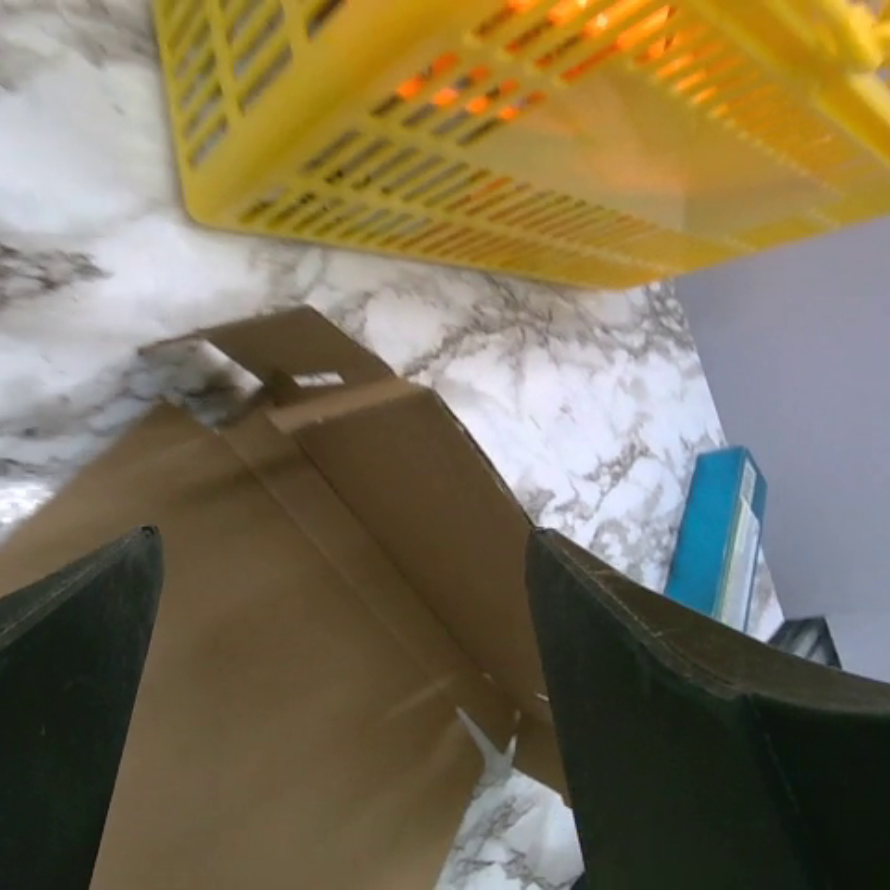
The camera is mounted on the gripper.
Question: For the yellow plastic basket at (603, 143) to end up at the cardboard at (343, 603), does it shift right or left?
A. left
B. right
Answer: A. left

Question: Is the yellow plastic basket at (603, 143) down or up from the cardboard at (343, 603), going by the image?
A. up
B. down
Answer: A. up

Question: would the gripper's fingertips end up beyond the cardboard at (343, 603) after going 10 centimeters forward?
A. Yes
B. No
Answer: A. Yes

